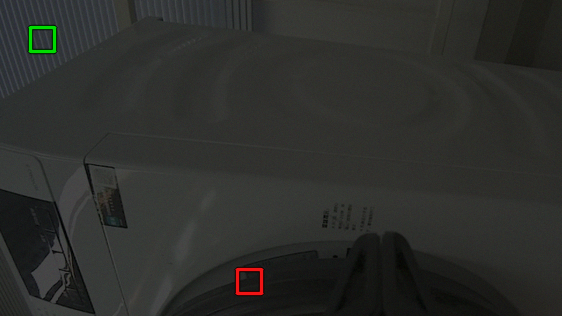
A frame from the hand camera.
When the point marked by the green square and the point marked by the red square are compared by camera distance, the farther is the point marked by the green square.
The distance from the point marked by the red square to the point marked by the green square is 1.323 metres.
